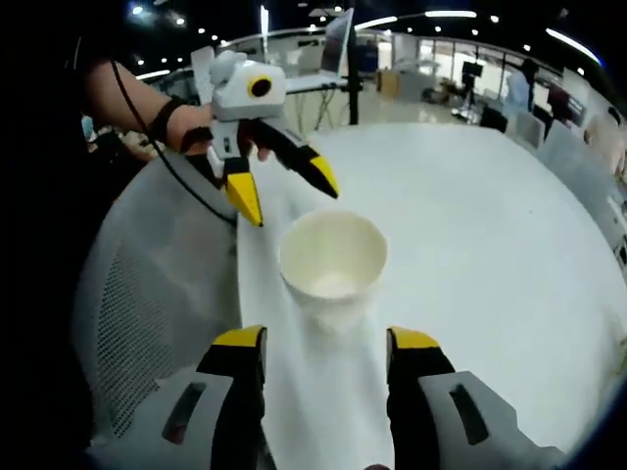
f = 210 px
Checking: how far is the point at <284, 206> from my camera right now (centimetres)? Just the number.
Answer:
33.6
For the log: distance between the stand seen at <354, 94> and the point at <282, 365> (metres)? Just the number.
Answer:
0.796
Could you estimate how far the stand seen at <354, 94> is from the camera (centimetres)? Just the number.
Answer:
61.6
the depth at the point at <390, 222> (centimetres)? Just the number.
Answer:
29.5
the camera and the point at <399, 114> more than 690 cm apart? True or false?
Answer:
false
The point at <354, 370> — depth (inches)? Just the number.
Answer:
6.7
